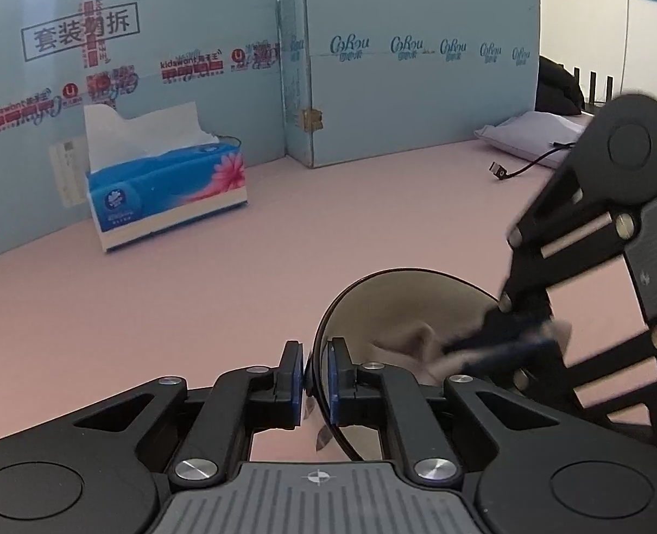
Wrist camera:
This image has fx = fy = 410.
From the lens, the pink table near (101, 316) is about 0.27 metres away.
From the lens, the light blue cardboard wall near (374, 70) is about 0.47 metres away.
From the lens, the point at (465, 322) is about 0.19 metres away.
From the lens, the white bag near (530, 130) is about 0.56 metres away.
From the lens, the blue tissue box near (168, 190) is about 0.35 metres away.
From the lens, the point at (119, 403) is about 0.08 metres away.
